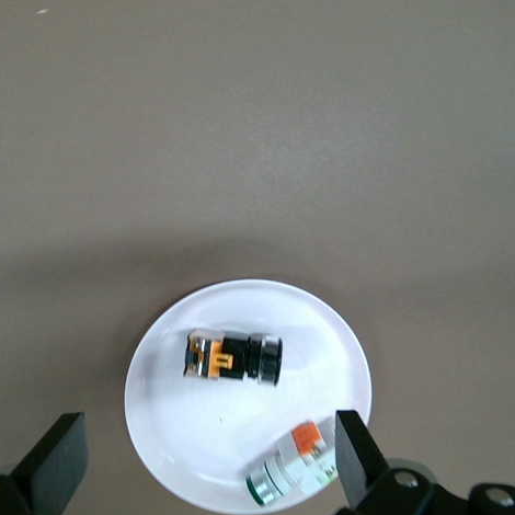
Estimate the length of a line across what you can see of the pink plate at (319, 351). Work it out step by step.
Physical size ≈ 18.4 cm
Edges: (186, 500), (306, 292)
Size in the image = √((306 − 186)² + (500 − 292)²) = 240 px
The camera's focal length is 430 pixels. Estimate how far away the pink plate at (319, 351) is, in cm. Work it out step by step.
Depth = focal length × physical size ÷ size in the image = 430 × 18.4 ÷ 240 = 33.0 cm
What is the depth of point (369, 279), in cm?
32.7
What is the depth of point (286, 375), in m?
0.330
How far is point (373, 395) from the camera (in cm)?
34.0
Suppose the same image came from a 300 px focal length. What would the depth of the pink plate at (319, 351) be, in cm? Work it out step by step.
Depth = focal length × physical size ÷ size in the image = 300 × 18.4 ÷ 240 = 23.0 cm
